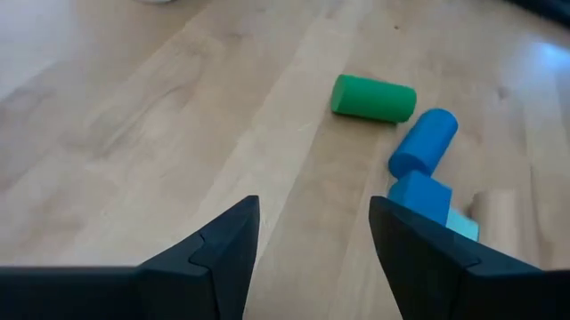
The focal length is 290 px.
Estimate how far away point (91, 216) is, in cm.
15.7
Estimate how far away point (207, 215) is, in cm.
17.2
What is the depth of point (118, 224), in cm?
15.9
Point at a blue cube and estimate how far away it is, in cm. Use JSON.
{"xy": [416, 192], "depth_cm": 17.8}
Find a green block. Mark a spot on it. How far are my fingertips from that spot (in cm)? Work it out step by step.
Where the fingertips would meet: at (314, 213), depth ~ 11.0 cm
Green block: at (367, 98), depth ~ 21.8 cm
Forward = object depth - fingertip depth = 21.8 - 11.0 = 10.8 cm
Right of the fingertips ~ 5.0 cm
Down from the fingertips ~ -6.8 cm
Straight-line distance = sqrt(forward**2 + right**2 + down**2) = sqrt(10.8**2 + 5.0**2 + (-6.8)**2) = 13.7 cm
